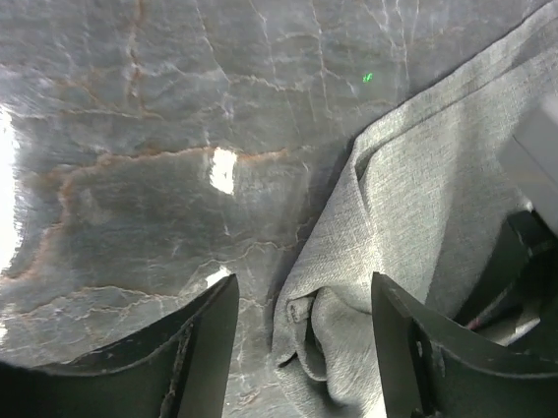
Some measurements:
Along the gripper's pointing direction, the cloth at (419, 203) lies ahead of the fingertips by 6.7 cm.
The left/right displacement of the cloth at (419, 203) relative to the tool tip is 6.2 cm right.
